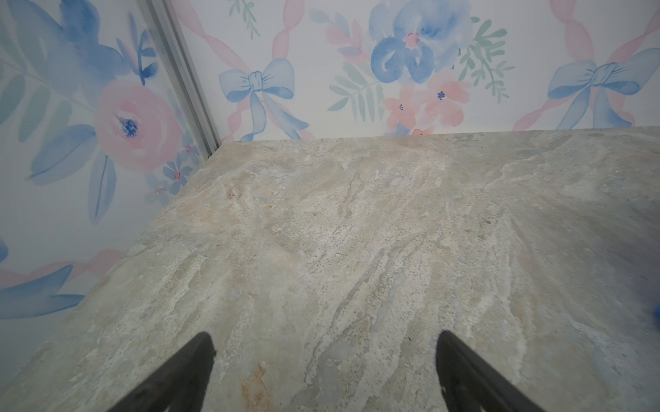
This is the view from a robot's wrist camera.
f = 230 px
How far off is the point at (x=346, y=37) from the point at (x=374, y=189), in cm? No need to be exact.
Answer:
About 24 centimetres.
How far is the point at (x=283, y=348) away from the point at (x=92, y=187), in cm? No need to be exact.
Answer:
Best guess: 31 centimetres.
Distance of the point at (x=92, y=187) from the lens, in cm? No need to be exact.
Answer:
Close to 29 centimetres.
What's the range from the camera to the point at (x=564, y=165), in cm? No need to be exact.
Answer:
Around 32 centimetres.
